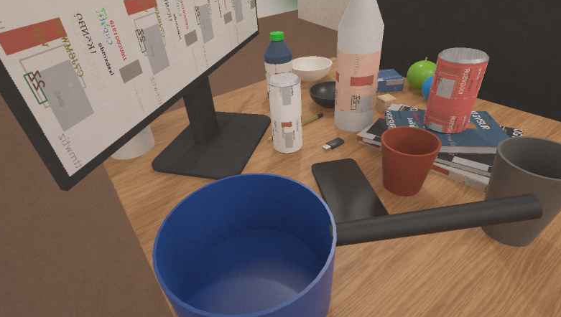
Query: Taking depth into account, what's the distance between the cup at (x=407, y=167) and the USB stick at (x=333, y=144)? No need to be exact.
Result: ~17 cm
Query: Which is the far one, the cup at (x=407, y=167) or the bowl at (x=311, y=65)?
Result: the bowl
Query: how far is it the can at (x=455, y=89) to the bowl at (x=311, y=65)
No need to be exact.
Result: ~47 cm
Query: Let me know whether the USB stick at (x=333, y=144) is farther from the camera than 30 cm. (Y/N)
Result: Y
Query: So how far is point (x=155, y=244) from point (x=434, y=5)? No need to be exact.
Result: ~84 cm
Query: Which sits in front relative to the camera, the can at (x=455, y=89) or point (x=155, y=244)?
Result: point (x=155, y=244)
